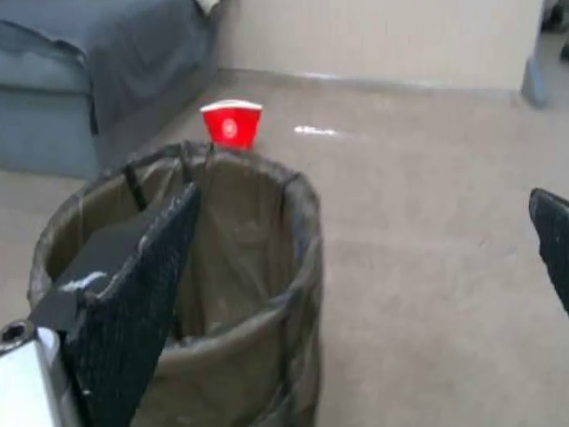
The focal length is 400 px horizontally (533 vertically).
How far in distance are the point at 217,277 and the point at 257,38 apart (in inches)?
46.24

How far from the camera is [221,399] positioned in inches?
12.32

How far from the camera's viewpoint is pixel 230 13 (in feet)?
5.026

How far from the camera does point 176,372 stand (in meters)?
0.287

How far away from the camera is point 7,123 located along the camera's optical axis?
98.0 centimetres

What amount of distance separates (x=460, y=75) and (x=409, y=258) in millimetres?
926

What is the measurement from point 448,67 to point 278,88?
2.104ft

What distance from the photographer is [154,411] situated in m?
0.303

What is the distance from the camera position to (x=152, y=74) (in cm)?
108.5

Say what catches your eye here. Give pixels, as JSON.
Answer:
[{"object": "trash can", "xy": [248, 313]}]

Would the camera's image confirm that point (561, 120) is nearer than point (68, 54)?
No

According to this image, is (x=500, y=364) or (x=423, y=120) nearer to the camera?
(x=500, y=364)

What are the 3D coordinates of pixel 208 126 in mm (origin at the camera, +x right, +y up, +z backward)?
(-194, 170, -1059)

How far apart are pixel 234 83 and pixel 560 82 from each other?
1.293 meters

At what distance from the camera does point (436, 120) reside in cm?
124.1

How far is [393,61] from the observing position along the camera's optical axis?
148.0 cm

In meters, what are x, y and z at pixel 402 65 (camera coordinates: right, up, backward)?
(0.450, 0.421, -1.479)

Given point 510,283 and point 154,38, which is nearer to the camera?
point 510,283
